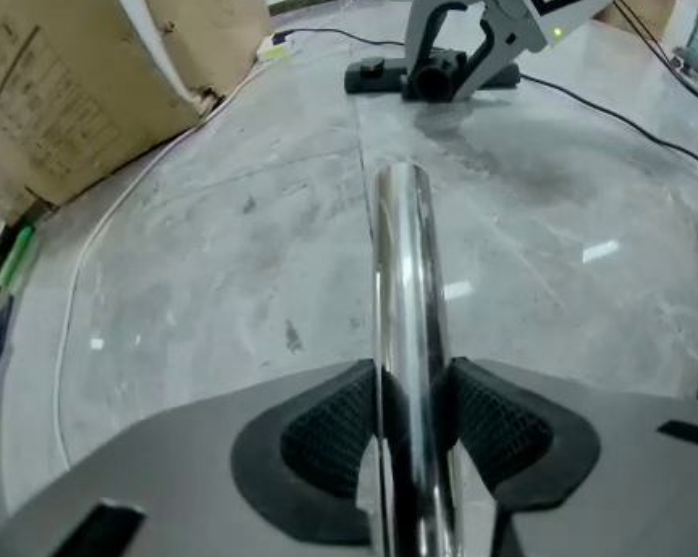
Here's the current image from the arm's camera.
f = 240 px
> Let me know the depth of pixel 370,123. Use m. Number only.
0.26
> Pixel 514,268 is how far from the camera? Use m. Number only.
0.15
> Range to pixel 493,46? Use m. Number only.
0.13
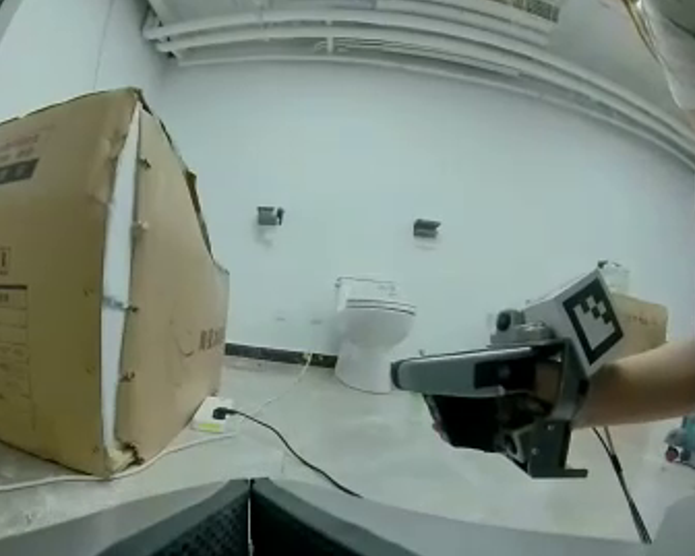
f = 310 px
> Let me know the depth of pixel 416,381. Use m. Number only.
0.25
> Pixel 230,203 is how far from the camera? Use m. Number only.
2.27
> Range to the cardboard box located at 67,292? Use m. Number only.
0.33
